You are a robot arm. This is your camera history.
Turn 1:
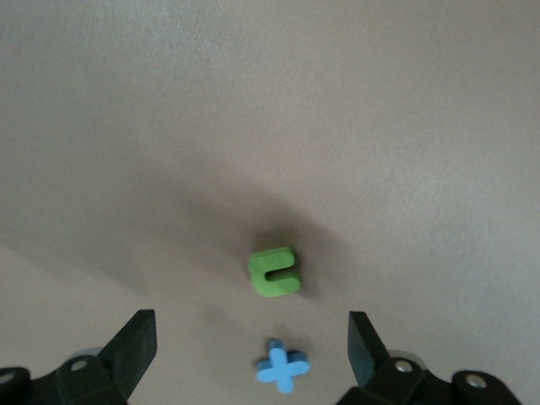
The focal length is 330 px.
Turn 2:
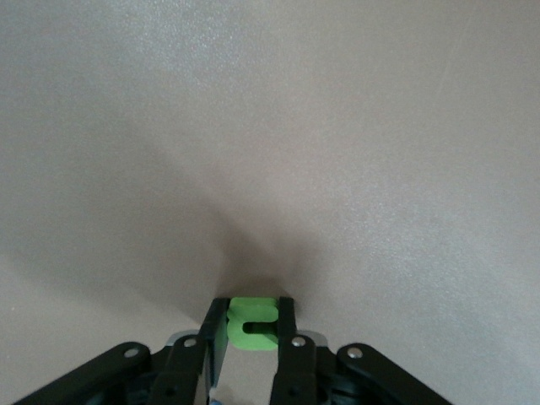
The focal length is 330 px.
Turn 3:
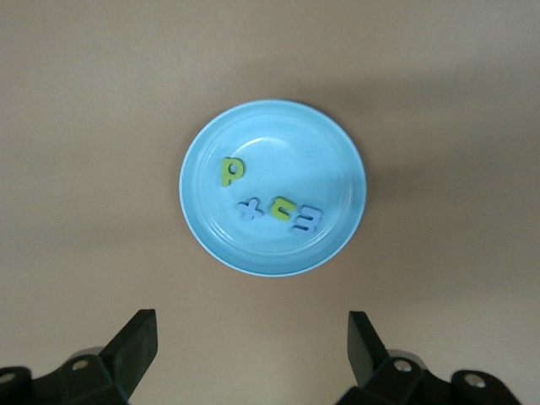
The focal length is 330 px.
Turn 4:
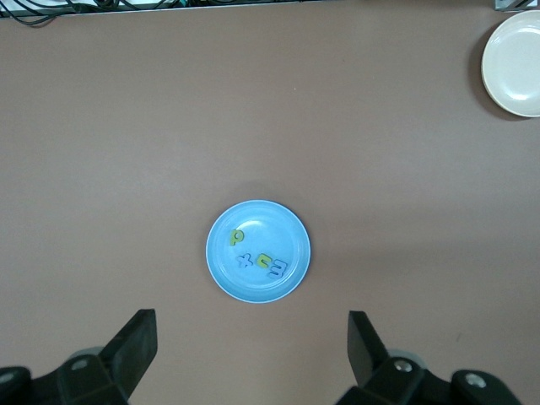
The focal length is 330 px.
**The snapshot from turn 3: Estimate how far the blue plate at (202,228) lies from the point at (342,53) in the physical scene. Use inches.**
approximately 9.3 inches

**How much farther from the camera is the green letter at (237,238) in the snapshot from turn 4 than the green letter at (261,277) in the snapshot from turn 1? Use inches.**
18.6 inches

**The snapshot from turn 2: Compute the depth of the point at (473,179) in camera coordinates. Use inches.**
approximately 5.7 inches

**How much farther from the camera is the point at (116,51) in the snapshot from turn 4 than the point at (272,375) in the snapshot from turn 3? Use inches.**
6.3 inches

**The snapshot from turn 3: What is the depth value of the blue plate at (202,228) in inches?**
approximately 14.7 inches

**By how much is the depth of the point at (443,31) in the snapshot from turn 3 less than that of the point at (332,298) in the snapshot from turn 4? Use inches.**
13.5 inches

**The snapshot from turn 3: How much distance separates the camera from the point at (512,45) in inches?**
approximately 12.4 inches

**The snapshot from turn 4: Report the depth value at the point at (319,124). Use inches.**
approximately 25.3 inches

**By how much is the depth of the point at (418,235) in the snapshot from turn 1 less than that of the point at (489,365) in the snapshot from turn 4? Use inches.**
19.5 inches

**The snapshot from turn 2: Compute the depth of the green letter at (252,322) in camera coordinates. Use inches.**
approximately 6.0 inches

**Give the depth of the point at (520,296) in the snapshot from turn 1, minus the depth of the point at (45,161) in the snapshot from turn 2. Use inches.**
1.2 inches

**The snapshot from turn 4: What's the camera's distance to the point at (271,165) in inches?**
approximately 25.4 inches

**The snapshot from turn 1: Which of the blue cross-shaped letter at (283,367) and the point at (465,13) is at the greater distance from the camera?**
the blue cross-shaped letter at (283,367)

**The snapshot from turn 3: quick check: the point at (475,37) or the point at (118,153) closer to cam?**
the point at (475,37)

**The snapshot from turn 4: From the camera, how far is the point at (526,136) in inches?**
approximately 25.5 inches

